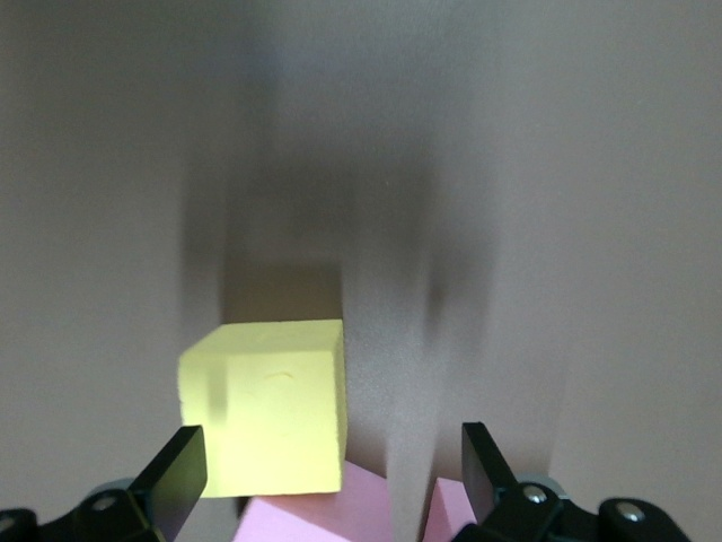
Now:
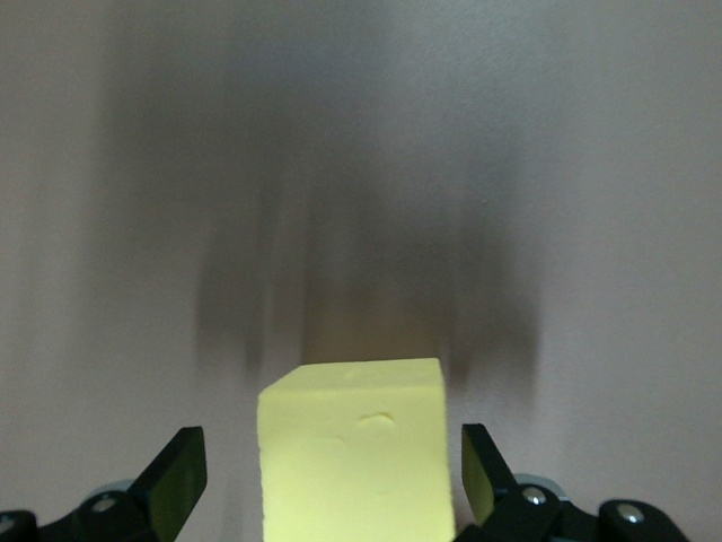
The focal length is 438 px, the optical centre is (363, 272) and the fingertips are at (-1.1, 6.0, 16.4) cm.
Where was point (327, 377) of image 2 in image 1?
[242, 340]
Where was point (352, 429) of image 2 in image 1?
[259, 386]
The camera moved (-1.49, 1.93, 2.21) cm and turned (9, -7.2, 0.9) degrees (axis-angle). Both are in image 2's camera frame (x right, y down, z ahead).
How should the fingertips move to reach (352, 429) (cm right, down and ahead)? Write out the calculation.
Match in image 1: (259, 386)
Lens distortion: small
Without the rotation = (259, 386) rotated by (-9, 7.2, -0.9) degrees = (314, 461)
Parallax in x = 314 - 352 = -38 px
Pixels from centre = 314 - 363 = -49 px
Depth = (focal length · move right - pixels from centre · move ahead) / parallax = (438 · (-1.49) - (-49) · 2.21) / (-38) = (-652.62 - (-108.29)) / (-38) = -544.33 / (-38) = 14.3 cm
Right of the camera = (x - centre x) · depth / focal length = (352 - 363) · 14.3 / 438 = -0.4 cm
Down from the camera = (y - centre y) · depth / focal length = (429 - 272) · 14.3 / 438 = 5.1 cm
From the fingertips = (right, down, depth) - fingertips = (-0.4, 5.1, 14.3) - (-1.1, 6.0, 16.4) = (0.7, -0.9, -2.1) cm
Between the fingers? maybe
